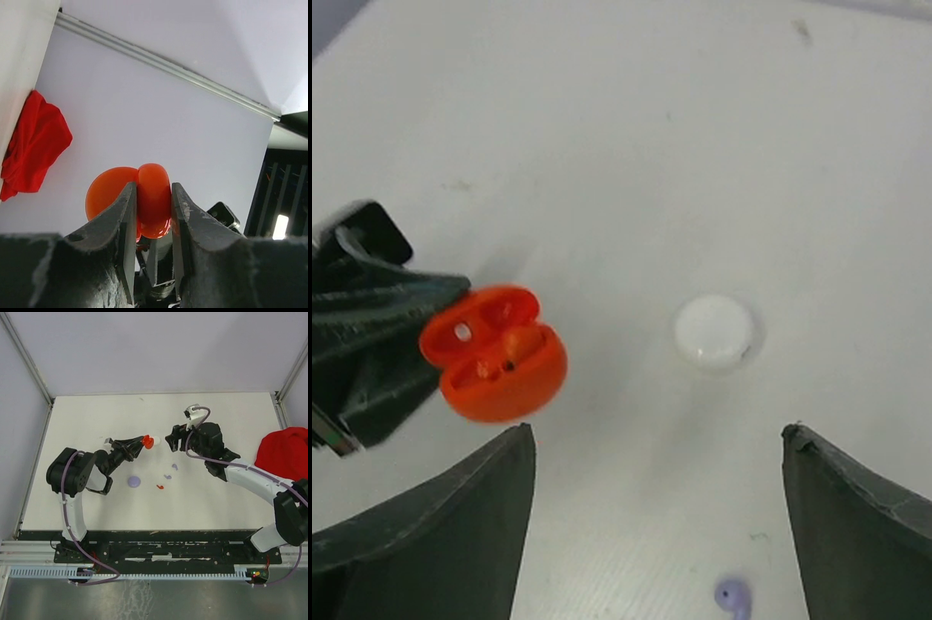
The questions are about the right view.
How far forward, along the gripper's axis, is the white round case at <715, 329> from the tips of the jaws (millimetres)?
~158 mm.
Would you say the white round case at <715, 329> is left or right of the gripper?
Right.
